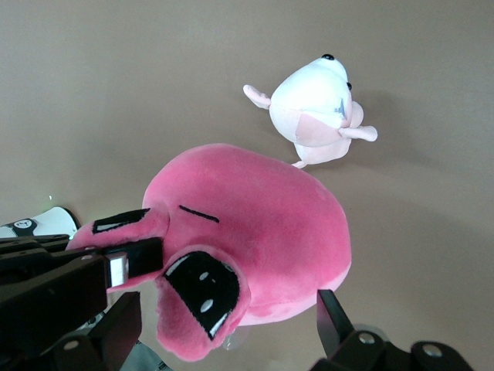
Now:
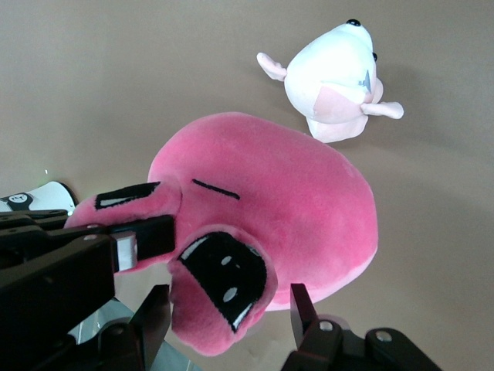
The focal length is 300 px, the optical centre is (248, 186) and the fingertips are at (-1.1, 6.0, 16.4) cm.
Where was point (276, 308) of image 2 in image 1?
[258, 322]
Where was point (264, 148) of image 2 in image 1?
[242, 177]
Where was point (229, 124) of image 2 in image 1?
[213, 155]
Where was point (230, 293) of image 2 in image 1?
[206, 304]
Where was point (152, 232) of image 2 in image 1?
[142, 252]
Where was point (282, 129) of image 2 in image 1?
[260, 158]
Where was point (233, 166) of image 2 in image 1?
[214, 193]
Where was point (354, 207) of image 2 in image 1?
[324, 227]
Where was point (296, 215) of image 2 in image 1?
[269, 235]
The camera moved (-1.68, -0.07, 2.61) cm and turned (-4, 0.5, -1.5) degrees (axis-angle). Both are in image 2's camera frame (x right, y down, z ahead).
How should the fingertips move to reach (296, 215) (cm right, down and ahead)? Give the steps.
Same point in image 1: (269, 235)
Lens distortion: small
Without the rotation = (269, 235) rotated by (4, -0.5, 1.5) degrees = (265, 214)
Parallax in x = 265 − 296 = -31 px
Pixels from centre = 265 − 248 = 17 px
Depth = (focal length × move right − pixels from centre × move ahead) ÷ parallax = (300 × (-1.68) − 17 × 2.61) ÷ (-31) = (-504 − 44.37) ÷ (-31) = -548.37 ÷ (-31) = 17.7 cm
Right of the camera = (x − centre x) × depth ÷ focal length = (296 − 248) × 17.7 ÷ 300 = 2.8 cm
Down from the camera = (y − centre y) × depth ÷ focal length = (215 − 186) × 17.7 ÷ 300 = 1.7 cm
From the fingertips = (right, down, depth) − fingertips = (2.8, 1.7, 17.7) − (-1.1, 6.0, 16.4) = (3.9, -4.3, 1.3) cm
Between the fingers? no
